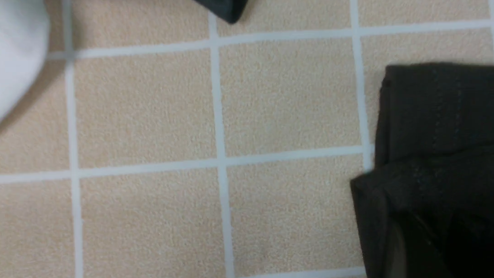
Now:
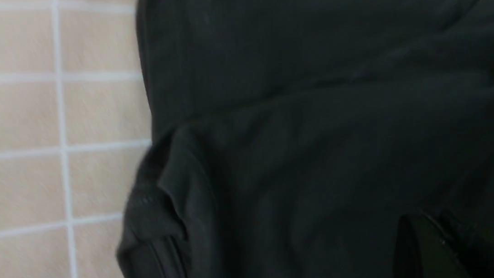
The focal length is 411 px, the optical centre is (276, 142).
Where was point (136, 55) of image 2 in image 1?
[354, 224]
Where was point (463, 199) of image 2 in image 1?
out of view
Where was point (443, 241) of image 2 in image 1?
on the gripper
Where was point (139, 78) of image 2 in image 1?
[358, 265]
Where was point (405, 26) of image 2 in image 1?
out of view
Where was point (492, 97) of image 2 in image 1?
out of view
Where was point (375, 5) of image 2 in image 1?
out of view
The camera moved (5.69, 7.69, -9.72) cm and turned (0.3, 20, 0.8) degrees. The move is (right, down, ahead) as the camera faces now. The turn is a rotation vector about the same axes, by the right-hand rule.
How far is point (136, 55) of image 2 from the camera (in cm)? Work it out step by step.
Match in image 1: (354, 224)
Lens distortion: small
Corrected for the turn = (354, 224) rotated by (-0.3, -20, -0.8) degrees = (210, 226)
Disparity in y = 226 − 55 = 171 px
Pixels from centre = 226 − 142 = 84 px
Depth = (focal length × move down − pixels from centre × move ahead) ÷ disparity = (411 × 7.69 − 84 × (-9.72)) ÷ 171 = (3160.59 − (-816.48)) ÷ 171 = 3977.07 ÷ 171 = 23.3 cm
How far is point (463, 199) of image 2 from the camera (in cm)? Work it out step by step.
Match in image 1: out of view, so can't triangulate
Depth ≈ 31.2 cm
